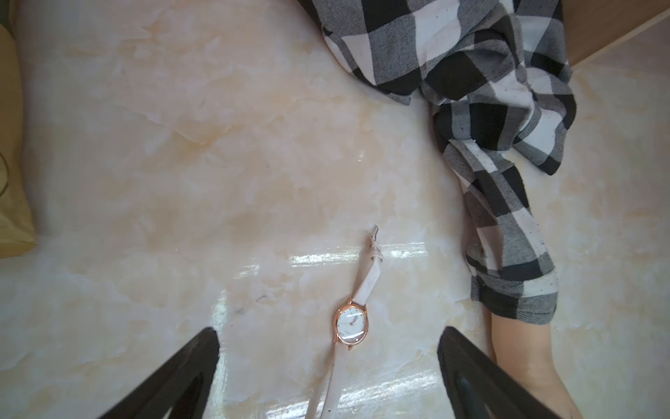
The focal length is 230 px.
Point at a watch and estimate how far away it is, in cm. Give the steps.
Pixel: (350, 319)
Edge pixels: (333, 319), (368, 326)
Size in pixels = √((368 − 333)² + (326 − 319)²) = 36 px
True size ≈ 3.2 cm
Distance from the camera = focal length × true size / size in pixels = 230 × 3.2 / 36 = 20.4 cm
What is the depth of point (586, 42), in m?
0.26
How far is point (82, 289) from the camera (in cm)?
16.1
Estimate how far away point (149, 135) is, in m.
0.18
